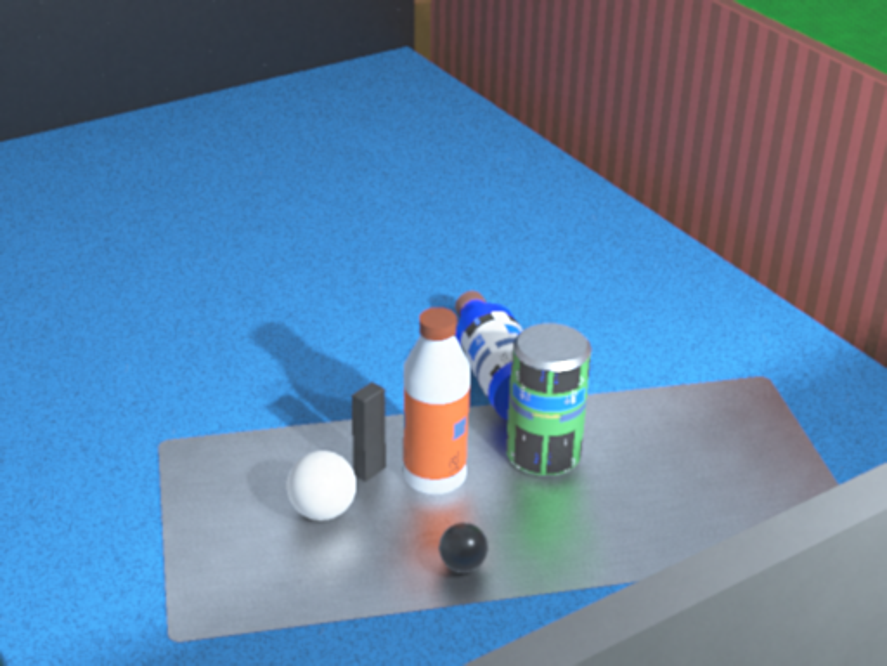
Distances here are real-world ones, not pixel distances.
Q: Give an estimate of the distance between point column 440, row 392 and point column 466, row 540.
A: 12.2 centimetres.
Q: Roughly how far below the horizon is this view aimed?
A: 35 degrees.
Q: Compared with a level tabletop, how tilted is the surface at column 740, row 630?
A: 90 degrees.
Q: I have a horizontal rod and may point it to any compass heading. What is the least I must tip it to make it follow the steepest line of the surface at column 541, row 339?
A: 0 degrees.
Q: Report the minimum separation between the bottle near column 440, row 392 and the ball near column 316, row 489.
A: 5.2 centimetres.
